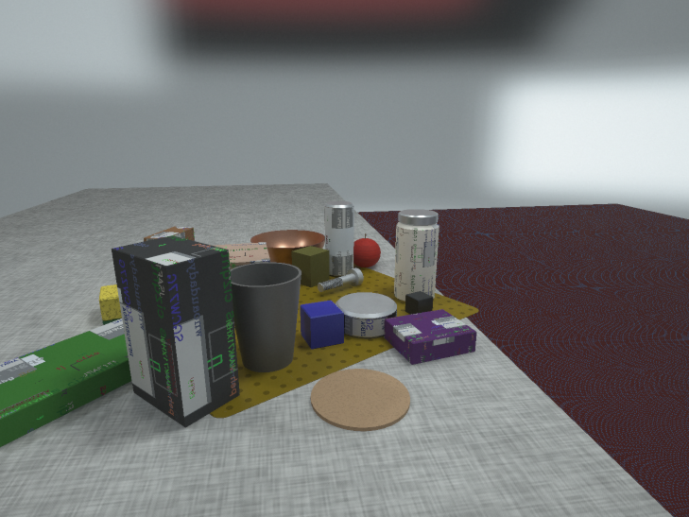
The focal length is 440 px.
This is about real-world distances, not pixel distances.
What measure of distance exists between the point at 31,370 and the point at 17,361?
0.032 meters

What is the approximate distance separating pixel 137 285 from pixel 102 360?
0.434 ft

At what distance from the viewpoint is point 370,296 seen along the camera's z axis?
2.040ft

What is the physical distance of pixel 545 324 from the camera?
2288 mm

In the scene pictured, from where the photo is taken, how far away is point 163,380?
0.406 metres

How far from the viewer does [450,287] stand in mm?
2803

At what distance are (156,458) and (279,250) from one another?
0.465 metres

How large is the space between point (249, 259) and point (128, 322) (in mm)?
224

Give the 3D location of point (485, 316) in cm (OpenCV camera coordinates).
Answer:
(76.5, 31.4, 238.7)

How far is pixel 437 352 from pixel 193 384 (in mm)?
275

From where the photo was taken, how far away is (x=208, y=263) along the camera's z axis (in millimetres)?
389

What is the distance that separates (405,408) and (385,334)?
0.497 feet

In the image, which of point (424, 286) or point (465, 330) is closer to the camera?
point (465, 330)

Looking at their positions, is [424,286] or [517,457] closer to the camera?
[517,457]

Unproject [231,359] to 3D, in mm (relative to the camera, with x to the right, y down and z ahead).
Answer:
(-112, 101, 432)

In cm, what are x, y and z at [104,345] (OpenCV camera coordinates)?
(-27.6, 10.0, 49.7)

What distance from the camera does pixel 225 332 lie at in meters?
0.420

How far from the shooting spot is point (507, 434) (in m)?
0.398

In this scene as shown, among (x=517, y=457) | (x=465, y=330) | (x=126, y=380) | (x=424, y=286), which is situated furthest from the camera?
(x=424, y=286)

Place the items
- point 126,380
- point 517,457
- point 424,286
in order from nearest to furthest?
point 517,457 < point 126,380 < point 424,286

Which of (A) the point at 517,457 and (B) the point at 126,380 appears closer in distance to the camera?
(A) the point at 517,457

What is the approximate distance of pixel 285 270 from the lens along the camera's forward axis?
52.4 cm

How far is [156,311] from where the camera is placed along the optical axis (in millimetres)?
383
